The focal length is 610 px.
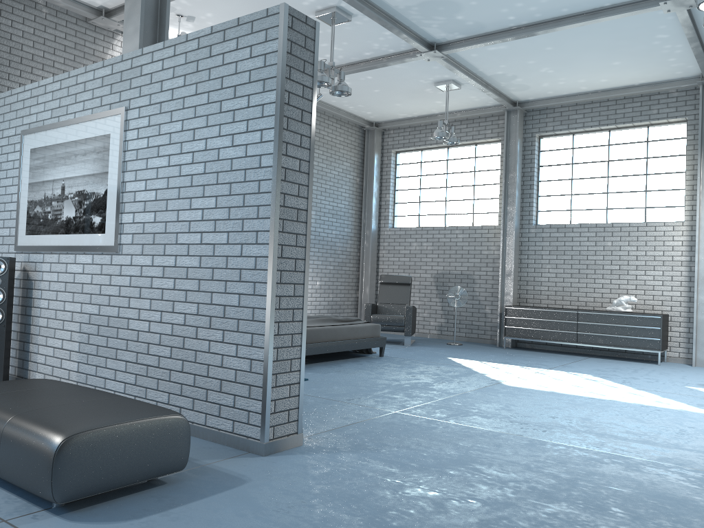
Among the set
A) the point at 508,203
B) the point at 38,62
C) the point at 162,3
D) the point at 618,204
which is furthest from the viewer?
the point at 508,203

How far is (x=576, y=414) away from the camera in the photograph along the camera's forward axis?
188 inches

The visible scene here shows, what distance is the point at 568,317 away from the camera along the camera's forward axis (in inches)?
356

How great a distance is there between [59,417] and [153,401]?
4.42 ft

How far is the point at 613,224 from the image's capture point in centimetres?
922

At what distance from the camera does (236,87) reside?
359 centimetres

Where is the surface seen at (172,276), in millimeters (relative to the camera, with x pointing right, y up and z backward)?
(-1138, -80, -3858)

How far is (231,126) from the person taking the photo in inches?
142

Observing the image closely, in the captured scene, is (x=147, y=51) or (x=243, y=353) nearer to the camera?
(x=243, y=353)

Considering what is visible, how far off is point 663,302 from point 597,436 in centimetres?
553

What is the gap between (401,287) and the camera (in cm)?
1016

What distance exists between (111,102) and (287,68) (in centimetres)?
165

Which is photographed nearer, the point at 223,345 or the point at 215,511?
the point at 215,511

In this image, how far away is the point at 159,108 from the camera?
158 inches

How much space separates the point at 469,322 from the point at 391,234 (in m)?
2.27

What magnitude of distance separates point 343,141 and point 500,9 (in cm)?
494

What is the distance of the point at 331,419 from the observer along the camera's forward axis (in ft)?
13.9

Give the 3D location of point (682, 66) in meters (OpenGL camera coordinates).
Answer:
(4.39, 2.63, -8.10)

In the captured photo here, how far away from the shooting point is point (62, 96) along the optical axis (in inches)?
187

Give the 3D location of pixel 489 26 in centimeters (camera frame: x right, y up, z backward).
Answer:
(160, 277, -711)

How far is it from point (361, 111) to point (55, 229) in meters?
7.12

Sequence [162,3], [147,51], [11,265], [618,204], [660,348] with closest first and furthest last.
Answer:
[147,51] < [162,3] < [11,265] < [660,348] < [618,204]
